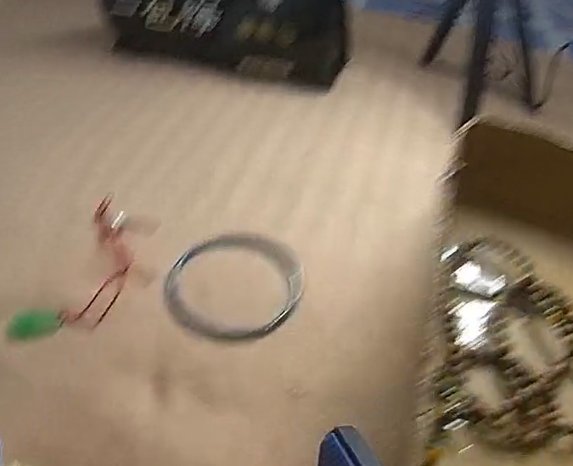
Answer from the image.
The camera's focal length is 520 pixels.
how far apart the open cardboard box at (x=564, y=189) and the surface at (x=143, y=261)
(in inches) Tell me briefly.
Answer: Around 10.8 inches, point to point.
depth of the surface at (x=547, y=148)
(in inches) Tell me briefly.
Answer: About 11.8 inches.
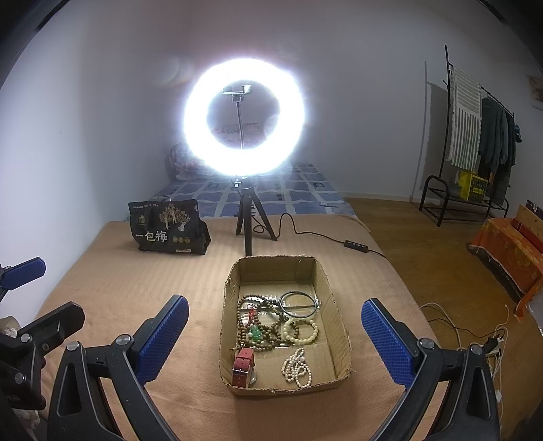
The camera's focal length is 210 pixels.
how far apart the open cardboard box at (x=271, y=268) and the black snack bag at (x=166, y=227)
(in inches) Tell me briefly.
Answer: Around 12.2 inches, point to point.
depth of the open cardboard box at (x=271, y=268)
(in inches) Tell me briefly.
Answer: About 16.8 inches.
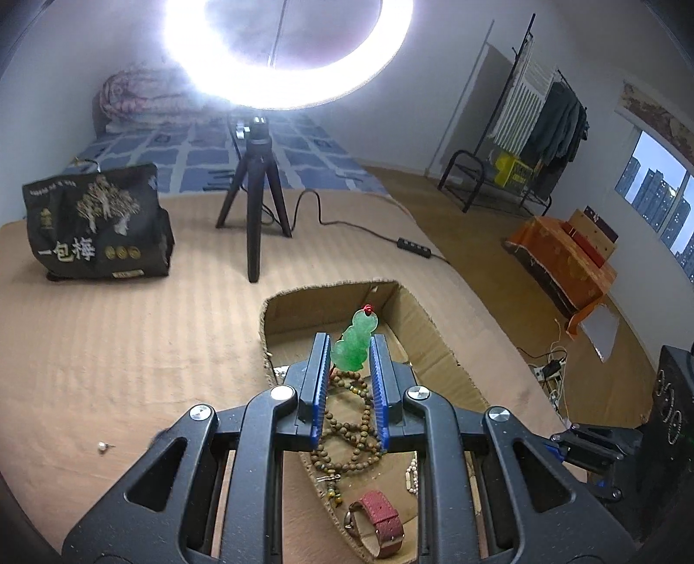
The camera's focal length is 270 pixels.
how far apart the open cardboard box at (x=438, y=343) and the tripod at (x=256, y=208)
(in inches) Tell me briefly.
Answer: Around 10.4 inches, point to point.
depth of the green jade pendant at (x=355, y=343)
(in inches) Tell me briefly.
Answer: About 4.5 inches.
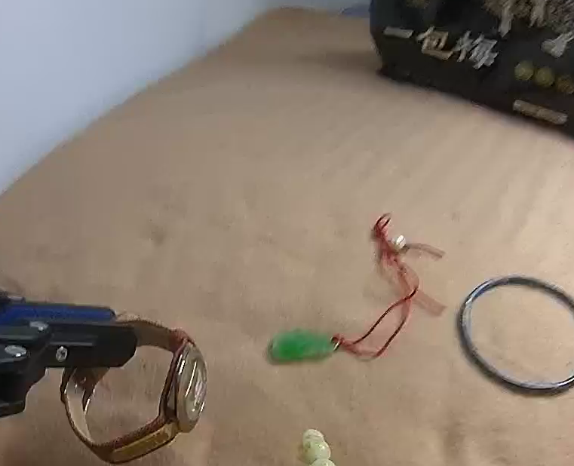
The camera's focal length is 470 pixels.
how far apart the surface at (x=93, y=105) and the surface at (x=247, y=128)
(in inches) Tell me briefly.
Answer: Around 9.1 inches, point to point.
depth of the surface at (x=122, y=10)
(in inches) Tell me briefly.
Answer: About 19.2 inches.
